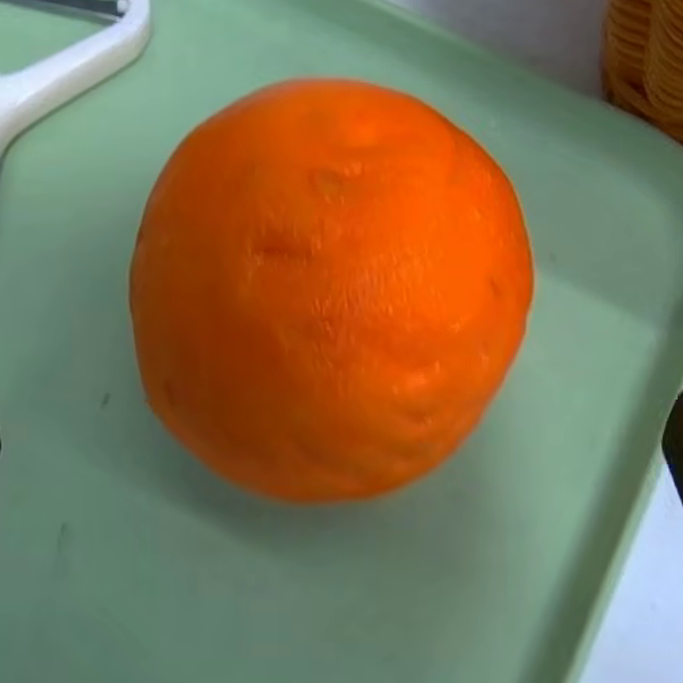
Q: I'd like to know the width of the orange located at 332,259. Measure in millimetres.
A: 67
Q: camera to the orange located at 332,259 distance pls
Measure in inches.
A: 5.2
